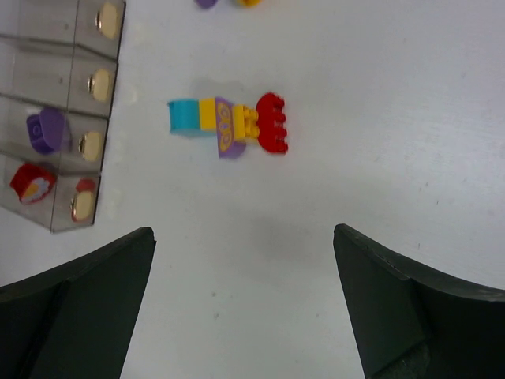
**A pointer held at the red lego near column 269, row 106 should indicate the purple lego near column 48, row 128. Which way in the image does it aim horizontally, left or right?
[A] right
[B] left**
[B] left

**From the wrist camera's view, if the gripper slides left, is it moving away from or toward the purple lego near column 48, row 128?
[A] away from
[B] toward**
[B] toward

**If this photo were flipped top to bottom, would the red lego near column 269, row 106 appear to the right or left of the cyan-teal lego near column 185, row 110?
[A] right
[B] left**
[A] right

